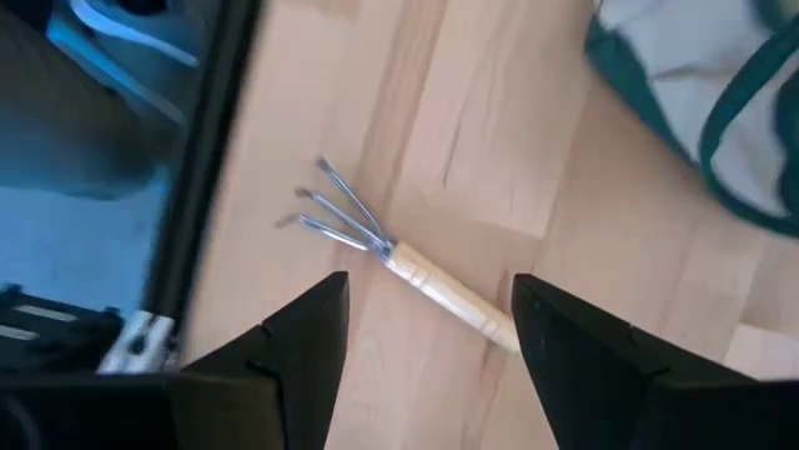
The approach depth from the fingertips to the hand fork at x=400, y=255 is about 11.3 centimetres.
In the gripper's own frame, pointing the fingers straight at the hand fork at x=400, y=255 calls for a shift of 1.0 centimetres to the left and 4.3 centimetres down.
